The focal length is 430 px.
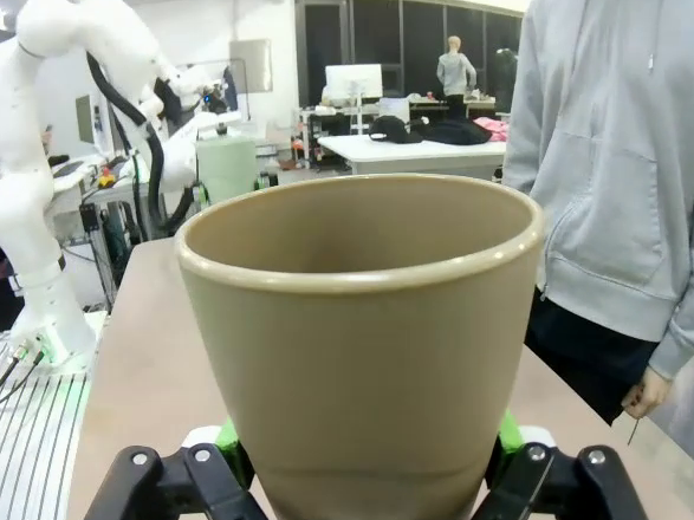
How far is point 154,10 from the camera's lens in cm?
446.6

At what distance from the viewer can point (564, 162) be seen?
1.960 ft

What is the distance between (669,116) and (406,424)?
0.60 meters

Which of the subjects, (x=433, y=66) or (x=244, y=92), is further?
(x=433, y=66)

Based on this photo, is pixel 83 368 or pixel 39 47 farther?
pixel 83 368

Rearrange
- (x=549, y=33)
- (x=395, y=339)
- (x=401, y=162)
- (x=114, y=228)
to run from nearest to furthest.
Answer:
(x=395, y=339) < (x=549, y=33) < (x=401, y=162) < (x=114, y=228)

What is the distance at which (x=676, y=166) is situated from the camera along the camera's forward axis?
45.2cm

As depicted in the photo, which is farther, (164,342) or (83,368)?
(83,368)

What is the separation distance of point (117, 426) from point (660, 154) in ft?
2.58

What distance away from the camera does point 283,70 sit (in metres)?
5.32

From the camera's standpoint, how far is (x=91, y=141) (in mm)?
2748

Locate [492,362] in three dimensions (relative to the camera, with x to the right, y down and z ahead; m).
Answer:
(0.026, 0.018, 0.072)

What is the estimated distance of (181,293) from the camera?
2.400 ft

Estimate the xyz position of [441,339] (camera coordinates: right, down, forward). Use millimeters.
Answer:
(14, 12, 63)

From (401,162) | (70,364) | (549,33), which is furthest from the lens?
(401,162)

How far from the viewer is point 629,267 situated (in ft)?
1.72

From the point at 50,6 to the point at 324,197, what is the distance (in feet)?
2.46

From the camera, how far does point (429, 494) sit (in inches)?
3.22

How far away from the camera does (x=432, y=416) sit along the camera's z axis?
0.230ft

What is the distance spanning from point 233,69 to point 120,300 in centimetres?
516.5

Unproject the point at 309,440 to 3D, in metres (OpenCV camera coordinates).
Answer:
(-0.007, 0.033, 0.073)

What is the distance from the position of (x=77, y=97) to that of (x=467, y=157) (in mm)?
2772
